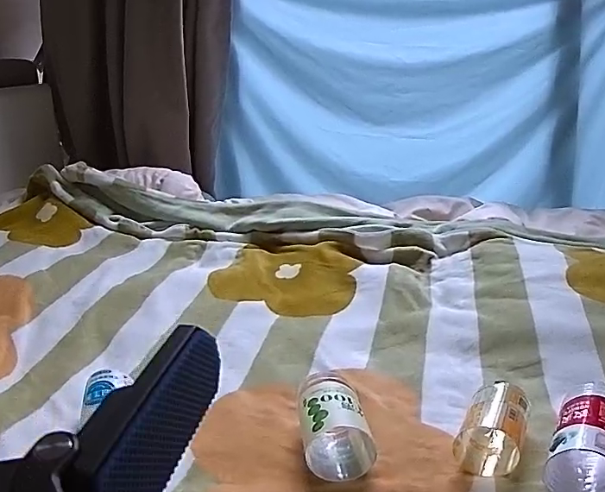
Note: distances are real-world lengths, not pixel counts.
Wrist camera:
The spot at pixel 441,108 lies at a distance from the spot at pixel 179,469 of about 112 cm.
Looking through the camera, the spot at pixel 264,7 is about 132 cm away.
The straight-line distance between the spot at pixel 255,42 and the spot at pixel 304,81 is 18 cm.
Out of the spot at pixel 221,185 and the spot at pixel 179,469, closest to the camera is the spot at pixel 179,469.
